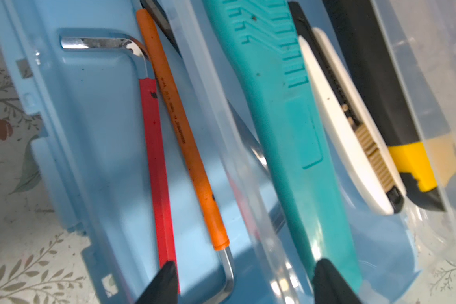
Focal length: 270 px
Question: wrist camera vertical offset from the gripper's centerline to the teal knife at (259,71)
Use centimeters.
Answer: 5.9 cm up.

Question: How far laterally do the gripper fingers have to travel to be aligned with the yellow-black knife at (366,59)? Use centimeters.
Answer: 5.6 cm right.

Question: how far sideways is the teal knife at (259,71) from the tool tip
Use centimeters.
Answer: 0.7 cm right.

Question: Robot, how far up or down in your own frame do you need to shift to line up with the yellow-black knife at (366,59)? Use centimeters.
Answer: 5.8 cm up.

